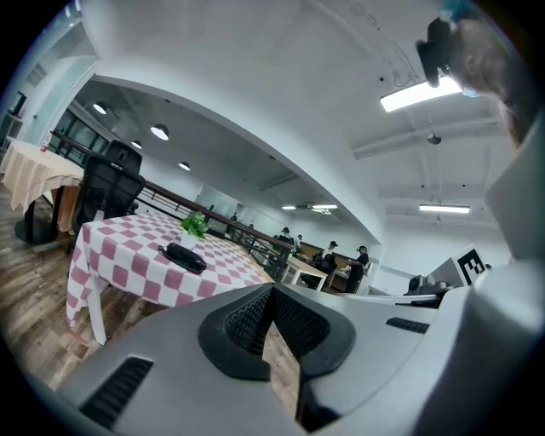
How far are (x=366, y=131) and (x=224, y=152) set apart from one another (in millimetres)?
4305

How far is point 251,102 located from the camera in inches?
59.33

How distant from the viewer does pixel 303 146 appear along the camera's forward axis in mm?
1917

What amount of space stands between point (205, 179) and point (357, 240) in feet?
21.299

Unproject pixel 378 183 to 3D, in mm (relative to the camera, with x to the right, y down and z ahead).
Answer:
(2906, -971, 2829)

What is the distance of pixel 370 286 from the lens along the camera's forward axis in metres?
3.174

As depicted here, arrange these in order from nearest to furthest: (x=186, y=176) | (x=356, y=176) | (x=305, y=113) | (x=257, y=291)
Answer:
(x=257, y=291)
(x=305, y=113)
(x=356, y=176)
(x=186, y=176)

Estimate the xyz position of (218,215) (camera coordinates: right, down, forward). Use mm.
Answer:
(-644, -40, 1495)

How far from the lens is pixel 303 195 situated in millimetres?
5207

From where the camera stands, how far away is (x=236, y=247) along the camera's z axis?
1.319 m

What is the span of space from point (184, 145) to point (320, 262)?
20.575 feet

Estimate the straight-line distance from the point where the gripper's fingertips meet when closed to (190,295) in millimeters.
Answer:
523

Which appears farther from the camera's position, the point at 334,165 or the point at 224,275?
the point at 334,165

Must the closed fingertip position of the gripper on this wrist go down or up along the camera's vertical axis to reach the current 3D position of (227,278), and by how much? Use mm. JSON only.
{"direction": "down", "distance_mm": 225}

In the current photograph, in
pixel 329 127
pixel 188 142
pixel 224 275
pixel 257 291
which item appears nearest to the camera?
pixel 257 291

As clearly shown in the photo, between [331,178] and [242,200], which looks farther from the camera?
[242,200]

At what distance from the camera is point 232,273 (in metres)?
0.632

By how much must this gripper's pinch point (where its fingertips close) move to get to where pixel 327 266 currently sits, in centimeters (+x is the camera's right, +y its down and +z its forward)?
(131.9, 106.2, 269.4)

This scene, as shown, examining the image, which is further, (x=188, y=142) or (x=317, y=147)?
(x=188, y=142)

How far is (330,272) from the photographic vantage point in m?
2.716

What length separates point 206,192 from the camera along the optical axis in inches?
217.97

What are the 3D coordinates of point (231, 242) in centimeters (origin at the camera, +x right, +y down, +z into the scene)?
(-47.9, 27.6, 148.0)

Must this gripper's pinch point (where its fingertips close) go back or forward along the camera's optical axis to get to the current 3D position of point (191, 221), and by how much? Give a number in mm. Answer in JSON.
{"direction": "forward", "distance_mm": 539}

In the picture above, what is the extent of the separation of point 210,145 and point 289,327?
517.5 cm

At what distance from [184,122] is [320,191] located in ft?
14.194

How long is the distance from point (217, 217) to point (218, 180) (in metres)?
4.381

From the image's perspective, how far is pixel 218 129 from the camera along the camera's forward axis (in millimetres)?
3028
